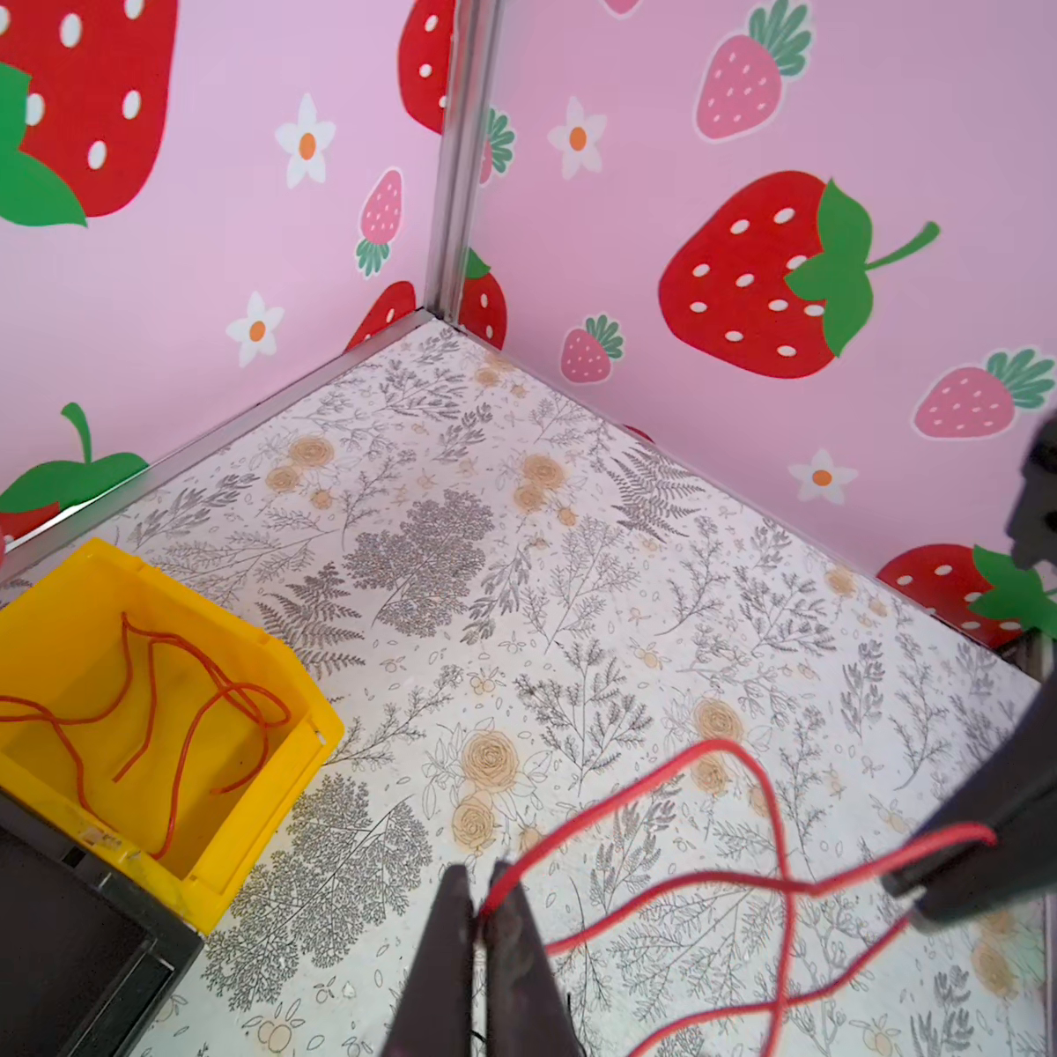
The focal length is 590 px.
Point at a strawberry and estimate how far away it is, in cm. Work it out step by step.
Position in the image: (786, 225)
Edge pixels: (720, 209), (862, 326)
Size in pixels = √((862 - 720)² + (326 - 209)²) = 184 px
Real size ≈ 16.0 cm
Depth = focal length × real size / size in pixels = 590 × 16.0 / 184 = 51.3 cm
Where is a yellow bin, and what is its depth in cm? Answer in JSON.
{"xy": [46, 651], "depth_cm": 34.3}
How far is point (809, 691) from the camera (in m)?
0.487
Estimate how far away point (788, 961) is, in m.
0.363
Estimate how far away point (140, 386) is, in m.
0.471
